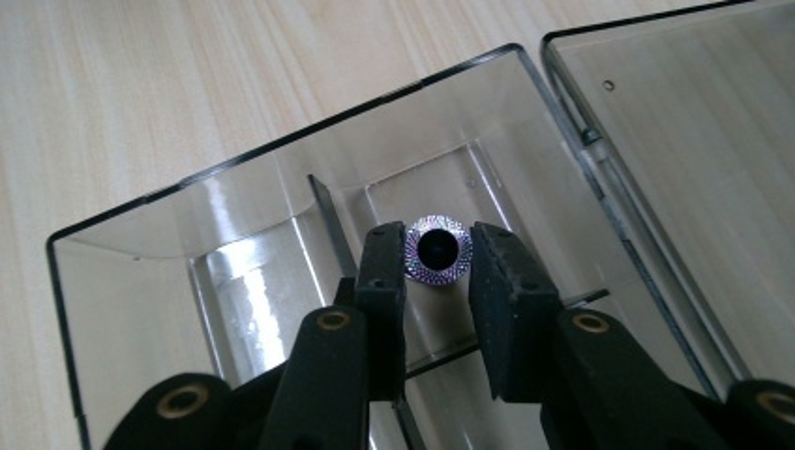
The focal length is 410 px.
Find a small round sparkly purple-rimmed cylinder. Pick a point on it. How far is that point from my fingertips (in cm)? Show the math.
Where the fingertips would meet: pixel (429, 248), depth ≈ 11.2 cm
Small round sparkly purple-rimmed cylinder: pixel (437, 235), depth ≈ 10.5 cm
Ahead = object depth - fingertip depth = 10.5 - 11.2 = -0.7 cm
Right of the fingertips ≈ 0.2 cm
Down from the fingertips ≈ -0.4 cm
Distance = √(ahead² + right² + down²) = √((-0.7)² + 0.2² + (-0.4)²) = 0.8 cm
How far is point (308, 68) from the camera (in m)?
0.154
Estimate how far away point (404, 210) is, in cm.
13.6
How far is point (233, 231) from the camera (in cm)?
13.2
